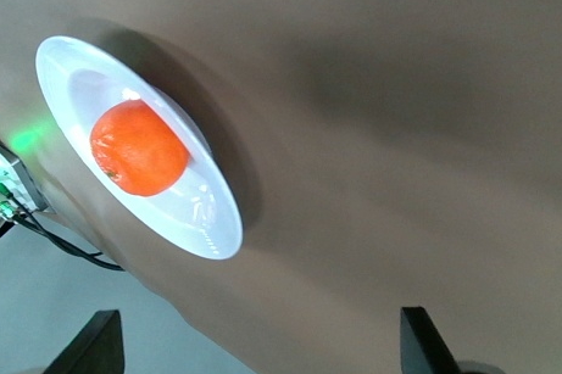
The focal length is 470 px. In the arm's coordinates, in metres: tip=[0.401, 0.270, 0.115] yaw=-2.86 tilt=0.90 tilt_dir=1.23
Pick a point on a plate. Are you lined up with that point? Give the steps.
Plate: at (84, 81)
Spot straight below the gripper: (411, 127)
Gap right in the image ≈ -0.258 m
Gap up in the image ≈ -0.076 m (measured parallel to the ground, though from here the point appears above the landing spot)
Image right, in the arm's axes = (cos(yaw), sin(yaw)) = (cos(-2.86), sin(-2.86)) = (-0.961, -0.278)
Image up, in the arm's axes = (-sin(yaw), cos(yaw)) = (0.278, -0.961)
Move = gap right * image right + gap up * image up = -0.258 * (-0.961, -0.278) + (-0.076) * (0.278, -0.961) = (0.227, 0.145) m
Target = tip + move = (0.401, 0.270) + (0.227, 0.145) = (0.628, 0.415) m
Distance to move = sqrt(0.227^2 + 0.145^2) = 0.269 m
Lined up (within 0.02 m)? 0.269 >= 0.02, so no
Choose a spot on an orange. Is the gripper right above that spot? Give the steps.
Orange: at (135, 148)
Spot straight below the gripper: (411, 127)
Gap right in the image ≈ -0.171 m
Gap up in the image ≈ -0.079 m
Image right, in the arm's axes = (cos(yaw), sin(yaw)) = (cos(-2.86), sin(-2.86)) = (-0.961, -0.278)
Image up, in the arm's axes = (-sin(yaw), cos(yaw)) = (0.278, -0.961)
Move = gap right * image right + gap up * image up = -0.171 * (-0.961, -0.278) + (-0.079) * (0.278, -0.961) = (0.142, 0.123) m
Target = tip + move = (0.401, 0.270) + (0.142, 0.123) = (0.543, 0.393) m
Distance to move = sqrt(0.142^2 + 0.123^2) = 0.188 m
Lined up (within 0.02 m)? 0.188 >= 0.02, so no
